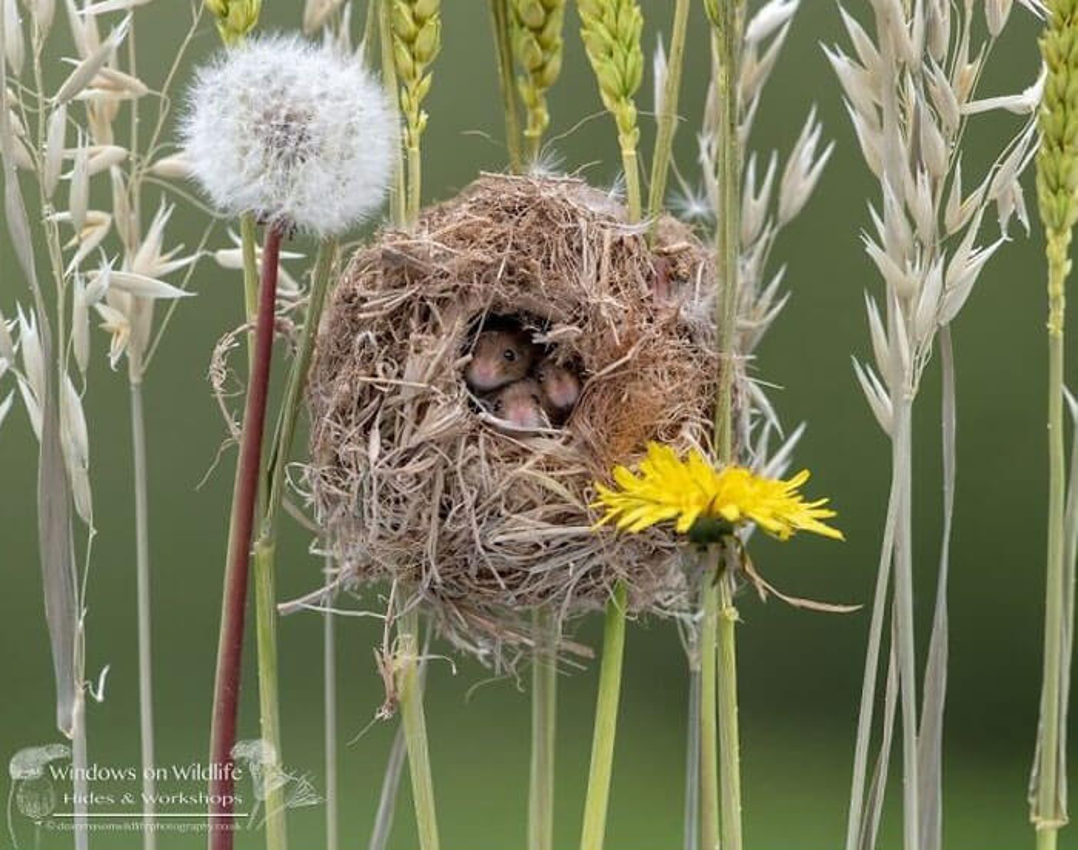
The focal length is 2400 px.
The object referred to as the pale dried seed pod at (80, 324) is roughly 2.2 centimetres long.
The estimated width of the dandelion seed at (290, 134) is 4.3 centimetres.
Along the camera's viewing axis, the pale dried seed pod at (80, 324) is 53.0 centimetres out.
